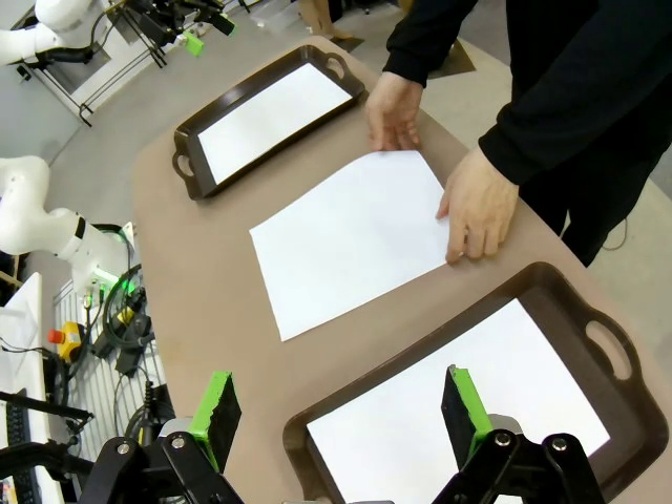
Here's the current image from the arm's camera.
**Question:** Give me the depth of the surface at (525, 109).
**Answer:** 34.8 centimeters.

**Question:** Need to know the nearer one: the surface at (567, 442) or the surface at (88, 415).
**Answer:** The surface at (567, 442).

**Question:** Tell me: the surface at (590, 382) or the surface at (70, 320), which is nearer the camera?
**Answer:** The surface at (590, 382).

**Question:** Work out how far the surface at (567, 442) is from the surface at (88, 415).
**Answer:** 85.4 centimeters.

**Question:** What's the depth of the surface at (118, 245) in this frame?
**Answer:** 86.9 centimeters.

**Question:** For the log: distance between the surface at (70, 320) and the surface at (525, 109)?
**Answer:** 116.6 centimeters.

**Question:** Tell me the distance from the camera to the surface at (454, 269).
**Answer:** 47.6 centimeters.

